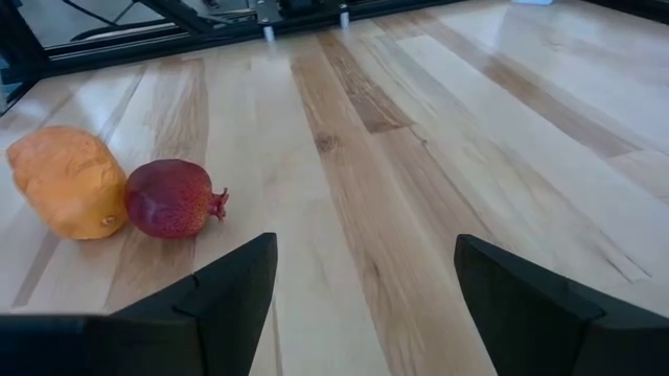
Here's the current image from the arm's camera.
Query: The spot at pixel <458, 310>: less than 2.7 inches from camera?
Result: no
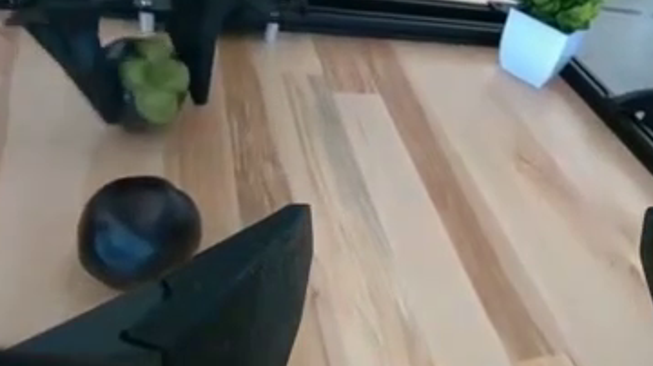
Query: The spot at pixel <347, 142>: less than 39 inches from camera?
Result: yes
